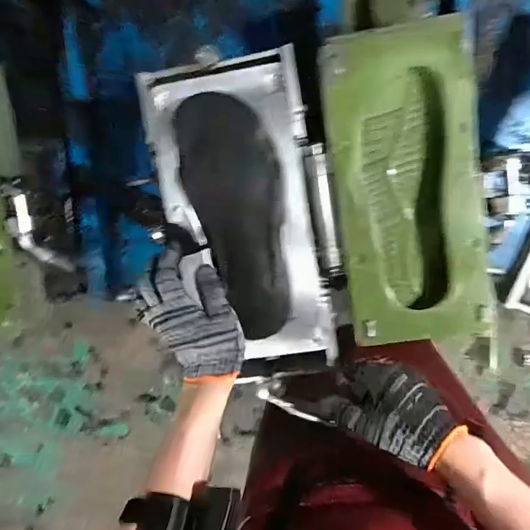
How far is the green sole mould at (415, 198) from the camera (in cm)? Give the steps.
Edge pixels: (392, 24), (423, 339)
Real span ≈ 38.0 cm
Span in pixels = sqrt((423 - 392)^2 + (339 - 24)^2) = 317 px
Focal length ≈ 420 px
Depth = focal length * real span / span in pixels = 420 * 38.0 / 317 = 50.3 cm
